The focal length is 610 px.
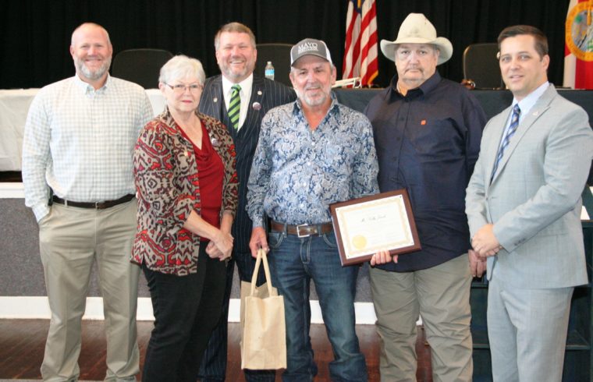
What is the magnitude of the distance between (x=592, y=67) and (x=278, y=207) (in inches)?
166

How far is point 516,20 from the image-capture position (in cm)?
725

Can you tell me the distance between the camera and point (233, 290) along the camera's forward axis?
4.34 meters

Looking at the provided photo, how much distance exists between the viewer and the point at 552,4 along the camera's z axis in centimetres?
714

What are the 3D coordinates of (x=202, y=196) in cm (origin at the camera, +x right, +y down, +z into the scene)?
(-38, 2, 249)

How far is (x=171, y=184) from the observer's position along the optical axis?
2.36 metres

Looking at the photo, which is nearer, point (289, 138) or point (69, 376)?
point (289, 138)

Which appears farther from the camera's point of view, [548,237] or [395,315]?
[395,315]

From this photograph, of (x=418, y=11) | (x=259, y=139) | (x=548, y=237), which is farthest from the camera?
(x=418, y=11)

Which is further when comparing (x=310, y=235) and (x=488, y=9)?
(x=488, y=9)

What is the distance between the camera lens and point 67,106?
2898mm

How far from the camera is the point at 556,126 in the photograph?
2.17 metres

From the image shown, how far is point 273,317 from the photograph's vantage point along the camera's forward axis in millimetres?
2537

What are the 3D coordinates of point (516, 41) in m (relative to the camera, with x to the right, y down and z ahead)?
(0.82, -0.56, 2.29)

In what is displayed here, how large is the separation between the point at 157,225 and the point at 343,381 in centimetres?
105

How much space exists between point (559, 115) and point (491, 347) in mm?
953

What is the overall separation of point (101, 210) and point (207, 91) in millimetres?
776

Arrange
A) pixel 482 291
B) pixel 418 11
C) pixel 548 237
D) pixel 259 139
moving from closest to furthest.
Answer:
1. pixel 548 237
2. pixel 259 139
3. pixel 482 291
4. pixel 418 11

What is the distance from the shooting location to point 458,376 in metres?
2.66

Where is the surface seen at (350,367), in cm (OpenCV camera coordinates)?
(23, 76, 263)

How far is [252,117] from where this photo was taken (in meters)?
2.90

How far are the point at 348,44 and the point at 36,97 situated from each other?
13.9 feet

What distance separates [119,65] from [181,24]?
1945mm
